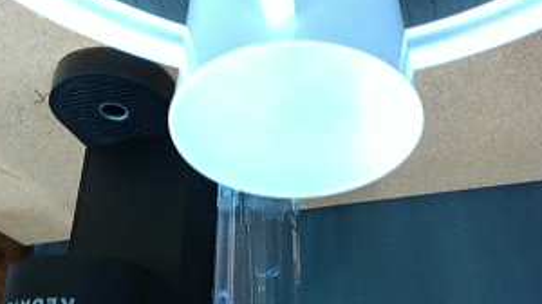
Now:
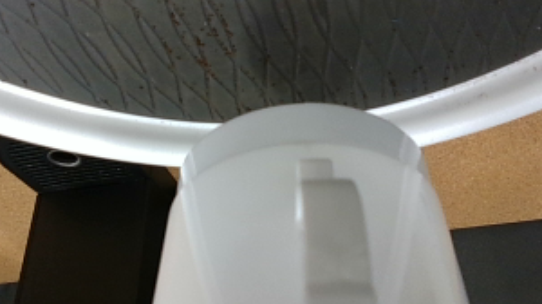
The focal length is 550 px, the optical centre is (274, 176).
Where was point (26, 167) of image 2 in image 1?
[78, 120]
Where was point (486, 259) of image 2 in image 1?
[500, 216]
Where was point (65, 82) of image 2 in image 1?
[167, 2]
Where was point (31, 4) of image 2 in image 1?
out of view
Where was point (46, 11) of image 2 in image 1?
out of view
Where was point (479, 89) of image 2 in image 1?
[504, 7]
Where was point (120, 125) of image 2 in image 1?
hidden
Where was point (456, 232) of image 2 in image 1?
[471, 192]
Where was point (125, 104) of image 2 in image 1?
hidden
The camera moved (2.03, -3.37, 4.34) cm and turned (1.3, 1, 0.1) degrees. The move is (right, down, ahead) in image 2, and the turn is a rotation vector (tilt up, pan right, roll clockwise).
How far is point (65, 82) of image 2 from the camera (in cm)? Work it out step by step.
Same point in image 1: (167, 2)
Lens distortion: small
Without the rotation = (167, 2) rotated by (-1.3, -1, -0.1) degrees = (157, 15)
Parallax in x = 157 - 65 = 92 px
Pixels from centre = 157 - 274 = -117 px
Depth = (focal length · move right - pixels from centre · move ahead) / parallax = (550 · 2.03 - (-117) · 4.34) / 92 = (1116.5 - (-507.78)) / 92 = 1624.28 / 92 = 17.7 cm
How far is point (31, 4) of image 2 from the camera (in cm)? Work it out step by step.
Same point in image 1: out of view, so can't triangulate
Estimated depth ≈ 15.3 cm
